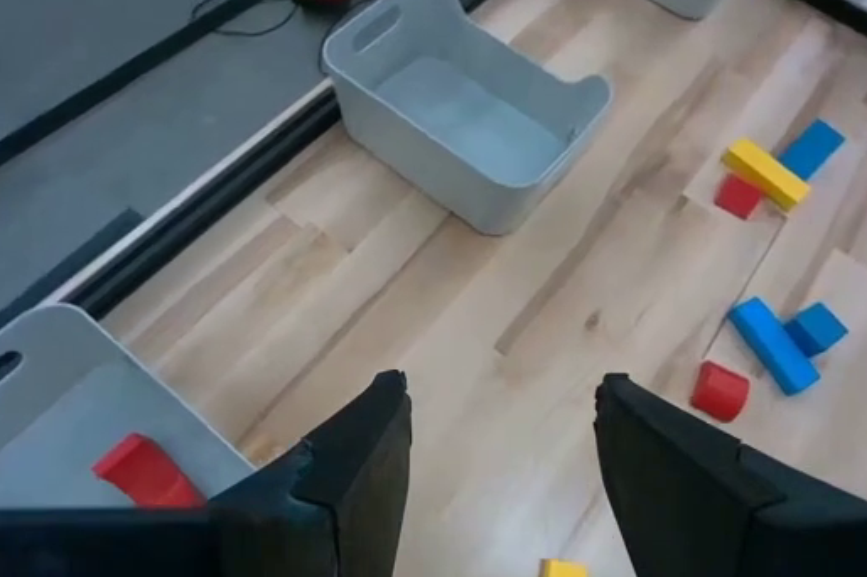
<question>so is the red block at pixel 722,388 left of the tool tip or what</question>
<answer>Nope.</answer>
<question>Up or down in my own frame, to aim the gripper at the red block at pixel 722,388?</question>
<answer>Down.</answer>
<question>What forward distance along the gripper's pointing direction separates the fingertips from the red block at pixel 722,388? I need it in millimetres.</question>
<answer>Approximately 248 mm.</answer>
